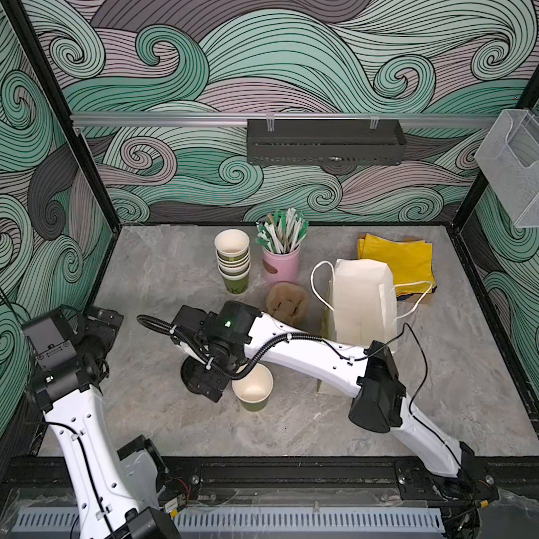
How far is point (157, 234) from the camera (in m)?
1.207
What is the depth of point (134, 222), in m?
1.272
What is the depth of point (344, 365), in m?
0.516
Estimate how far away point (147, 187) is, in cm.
116.3
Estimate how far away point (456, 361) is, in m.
0.924
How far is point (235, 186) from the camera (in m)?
1.169
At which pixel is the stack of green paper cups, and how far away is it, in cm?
(232, 246), 96.8 cm
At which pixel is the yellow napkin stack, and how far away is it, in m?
(412, 263), 1.066 m
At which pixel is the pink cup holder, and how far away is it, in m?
(276, 268), 0.995 m
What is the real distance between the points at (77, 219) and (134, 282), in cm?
24.5
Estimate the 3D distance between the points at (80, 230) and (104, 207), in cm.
14.7
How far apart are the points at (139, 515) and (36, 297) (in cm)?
66.7
